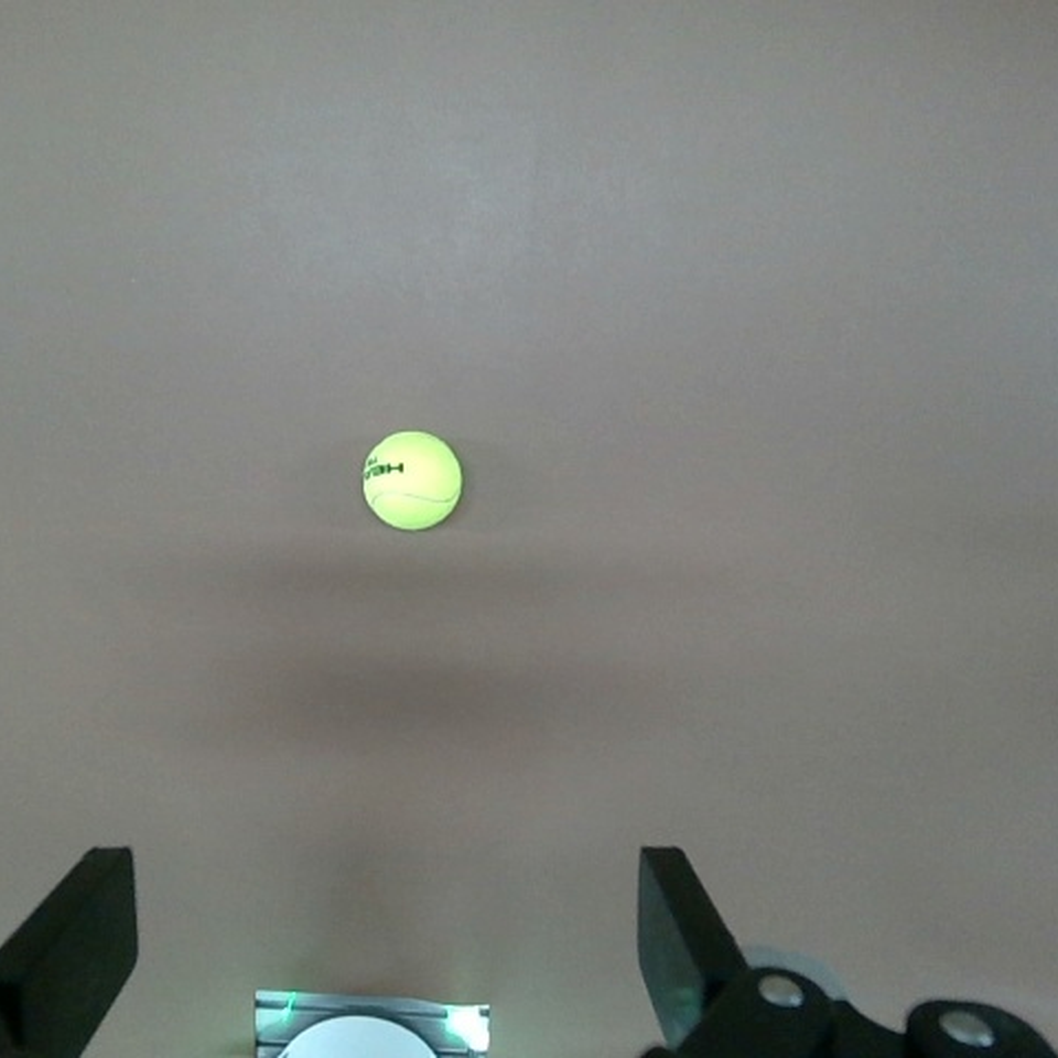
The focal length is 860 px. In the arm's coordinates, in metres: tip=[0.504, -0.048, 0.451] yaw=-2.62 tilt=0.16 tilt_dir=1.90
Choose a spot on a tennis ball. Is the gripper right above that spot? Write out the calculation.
Tennis ball: at (408, 472)
Where the gripper would land: (446, 483)
Error right in the image ≈ -0.024 m
Error up in the image ≈ 0.008 m
Image right, in the arm's axes = (cos(yaw), sin(yaw)) = (cos(-2.62), sin(-2.62)) = (-0.867, -0.498)
Image up, in the arm's axes = (-sin(yaw), cos(yaw)) = (0.498, -0.867)
Move = error right × image right + error up × image up = -0.024 × (-0.867, -0.498) + 0.008 × (0.498, -0.867) = (0.025, 0.005) m
New position = tip + move = (0.504, -0.048) + (0.025, 0.005) = (0.529, -0.043) m
Distance to move = √(0.025² + 0.005²) = 0.025 m
Lined up (within 0.02 m)? 0.025 ≥ 0.02, so no
